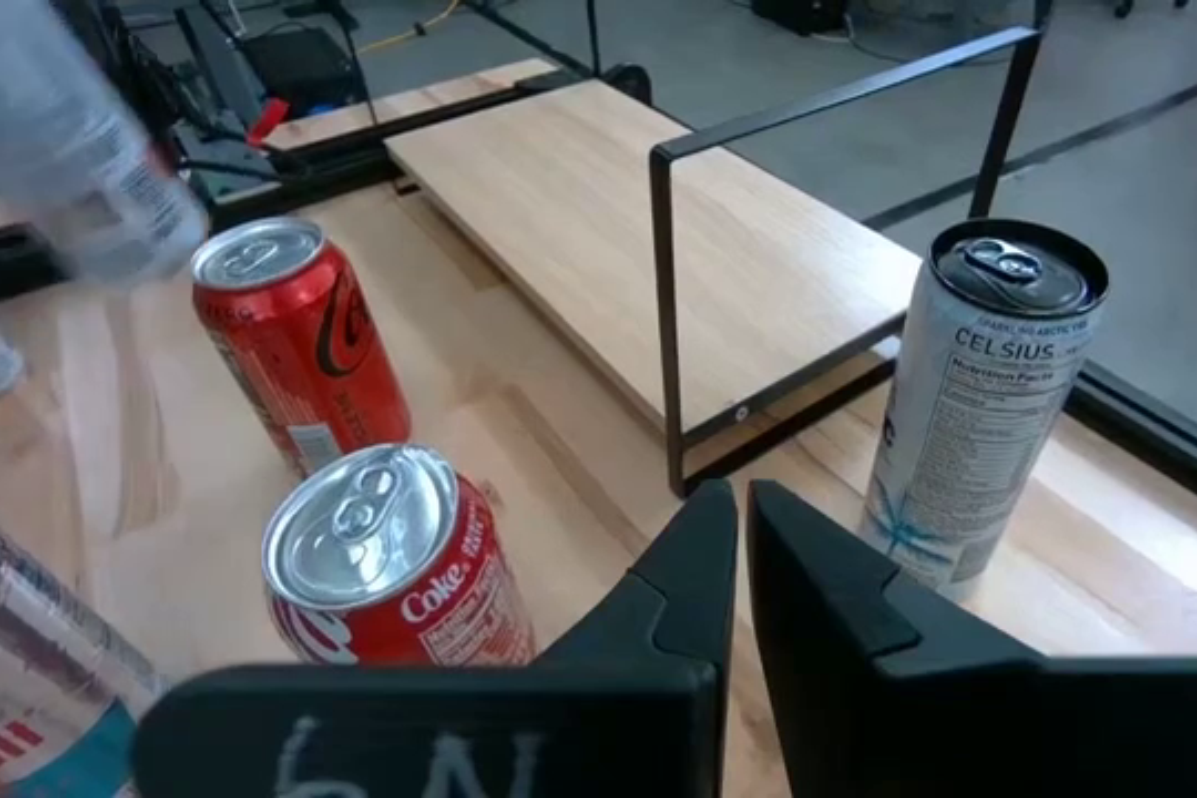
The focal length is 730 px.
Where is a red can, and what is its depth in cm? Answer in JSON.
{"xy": [280, 307], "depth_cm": 29.5}
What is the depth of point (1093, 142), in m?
2.444
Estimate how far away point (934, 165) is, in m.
2.373
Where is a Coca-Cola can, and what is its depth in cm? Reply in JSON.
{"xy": [393, 595], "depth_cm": 18.6}
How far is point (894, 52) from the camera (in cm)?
307.1
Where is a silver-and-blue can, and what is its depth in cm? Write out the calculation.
Location: (1009, 287)
Endpoints: (898, 368), (1046, 432)
Apparent size = sqrt((1046 - 898)**2 + (432 - 368)**2) = 161 px
True size ~ 5.2 cm
Depth = focal length * true size / apparent size = 730 * 5.2 / 161 = 23.6 cm
